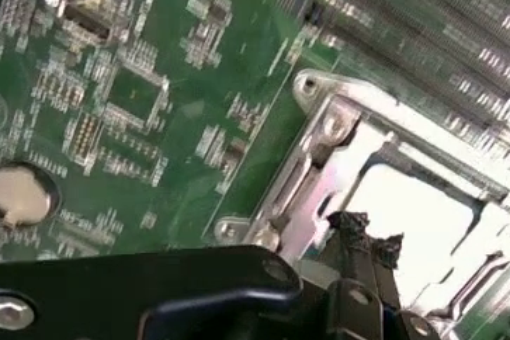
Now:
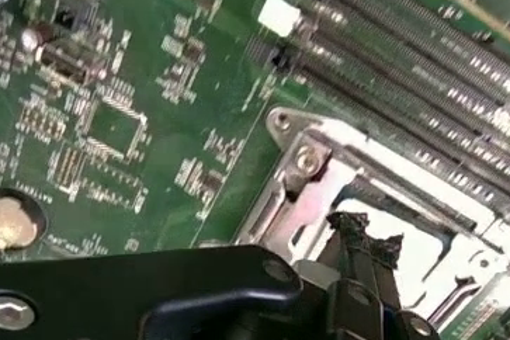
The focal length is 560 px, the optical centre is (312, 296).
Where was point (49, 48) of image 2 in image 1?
[73, 3]
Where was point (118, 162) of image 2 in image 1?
[137, 131]
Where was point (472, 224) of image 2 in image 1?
[502, 194]
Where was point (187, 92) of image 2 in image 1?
[212, 55]
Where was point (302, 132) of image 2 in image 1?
[329, 97]
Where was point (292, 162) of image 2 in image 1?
[319, 128]
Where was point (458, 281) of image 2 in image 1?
[487, 256]
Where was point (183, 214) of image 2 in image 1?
[203, 186]
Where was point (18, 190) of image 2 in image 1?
[32, 163]
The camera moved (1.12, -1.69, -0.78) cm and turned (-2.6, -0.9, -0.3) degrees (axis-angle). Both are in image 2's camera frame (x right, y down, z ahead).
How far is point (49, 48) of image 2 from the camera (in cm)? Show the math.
Match in image 1: (73, 3)
Lens distortion: small
Corrected for the turn = (73, 3) rotated by (2.6, 0.9, 0.3) degrees = (79, -29)
Parallax in y = -29 - 48 = -77 px
Pixels from centre = -29 - 296 = -325 px
Depth = (focal length * move down - pixels from centre * move ahead) / parallax = (560 * (-1.69) - (-325) * (-0.78)) / (-77) = (-946.4 - 253.5) / (-77) = -1199.9 / (-77) = 15.6 cm
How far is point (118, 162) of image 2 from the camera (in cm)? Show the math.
Match in image 1: (137, 131)
Lens distortion: small
Corrected for the turn = (137, 131) rotated by (2.6, 0.9, 0.3) degrees = (145, 103)
Parallax in y = 103 - 162 = -59 px
Pixels from centre = 103 - 296 = -193 px
Depth = (focal length * move down - pixels from centre * move ahead) / parallax = (560 * (-1.69) - (-193) * (-0.78)) / (-59) = (-946.4 - 150.54) / (-59) = -1096.94 / (-59) = 18.6 cm
